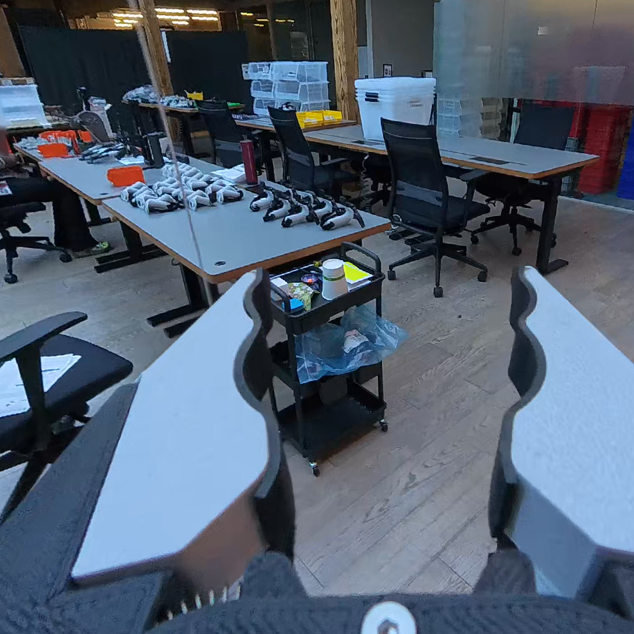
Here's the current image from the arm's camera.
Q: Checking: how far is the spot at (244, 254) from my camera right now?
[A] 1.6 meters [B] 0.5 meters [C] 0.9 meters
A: A
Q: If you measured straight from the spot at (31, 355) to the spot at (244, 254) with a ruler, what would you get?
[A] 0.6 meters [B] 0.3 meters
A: A
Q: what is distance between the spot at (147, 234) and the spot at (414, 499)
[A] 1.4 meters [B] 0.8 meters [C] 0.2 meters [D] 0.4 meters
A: A
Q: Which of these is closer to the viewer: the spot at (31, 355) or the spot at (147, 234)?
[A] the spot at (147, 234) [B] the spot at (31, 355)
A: B
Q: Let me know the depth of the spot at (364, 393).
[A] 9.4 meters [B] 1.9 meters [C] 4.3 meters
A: B
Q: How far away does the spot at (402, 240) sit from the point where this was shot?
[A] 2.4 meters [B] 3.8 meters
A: B
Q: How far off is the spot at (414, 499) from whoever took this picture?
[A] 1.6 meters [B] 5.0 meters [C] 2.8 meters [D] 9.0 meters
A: A
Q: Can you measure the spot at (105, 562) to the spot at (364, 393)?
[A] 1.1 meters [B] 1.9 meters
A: B
